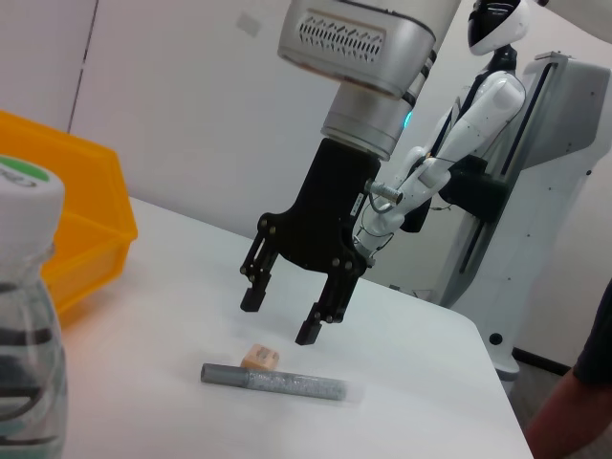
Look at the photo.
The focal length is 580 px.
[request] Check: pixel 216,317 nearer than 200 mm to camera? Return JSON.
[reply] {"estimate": false}
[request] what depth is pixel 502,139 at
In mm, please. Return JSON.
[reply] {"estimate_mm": 1998}
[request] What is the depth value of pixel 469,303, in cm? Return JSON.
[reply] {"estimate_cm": 204.5}
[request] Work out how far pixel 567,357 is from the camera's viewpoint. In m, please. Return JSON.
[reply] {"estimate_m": 2.975}
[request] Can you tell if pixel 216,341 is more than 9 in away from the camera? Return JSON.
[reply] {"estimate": true}
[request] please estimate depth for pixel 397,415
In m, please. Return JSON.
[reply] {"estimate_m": 0.458}
